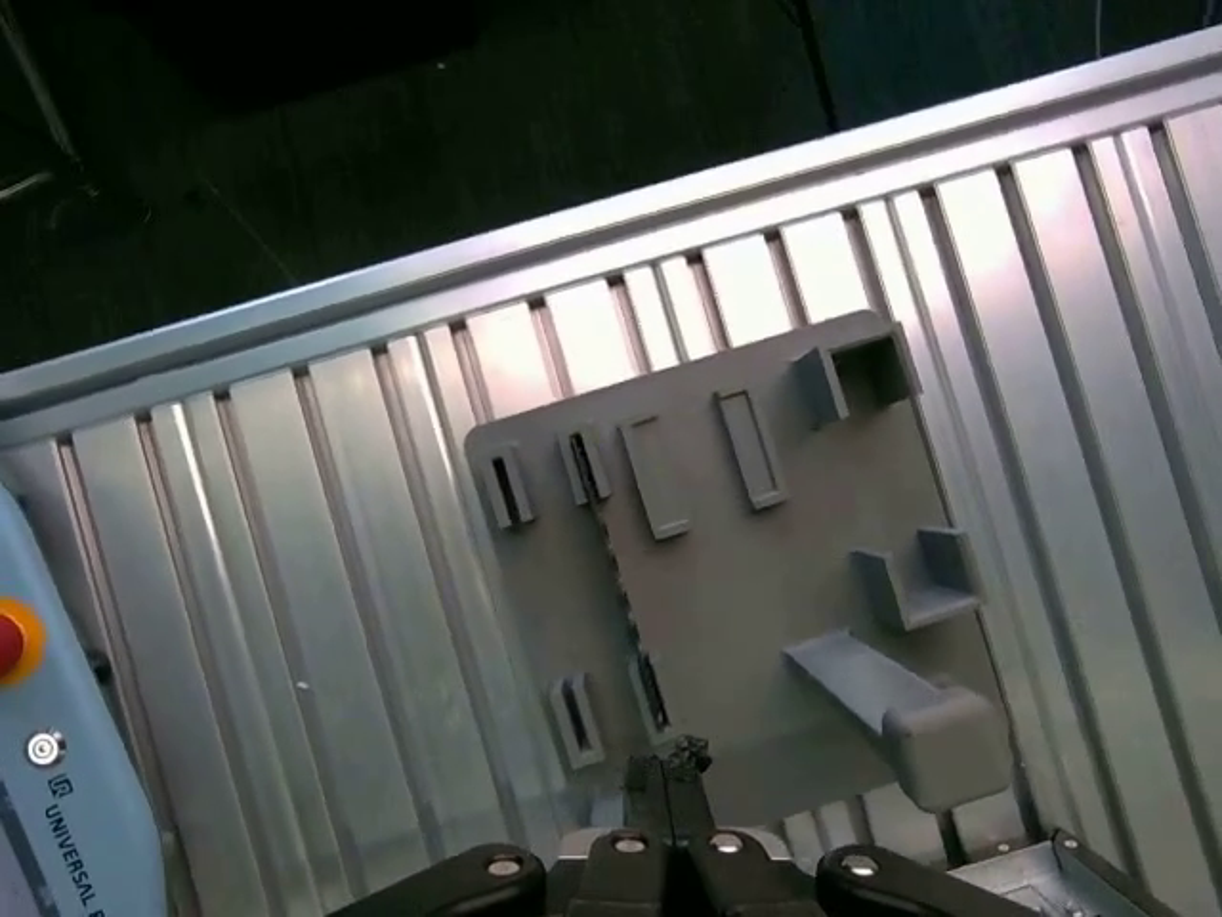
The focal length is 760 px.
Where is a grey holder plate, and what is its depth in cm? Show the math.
Location: (760, 467)
Edge pixels: (675, 369), (809, 807)
Span in the image = √((809 − 675)² + (807 − 369)²) = 458 px
Actual span ≈ 21.6 cm
Distance = focal length × actual span / span in the image = 760 × 21.6 / 458 = 35.8 cm
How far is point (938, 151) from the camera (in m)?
0.36
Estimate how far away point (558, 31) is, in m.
1.18
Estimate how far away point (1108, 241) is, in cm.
36.7
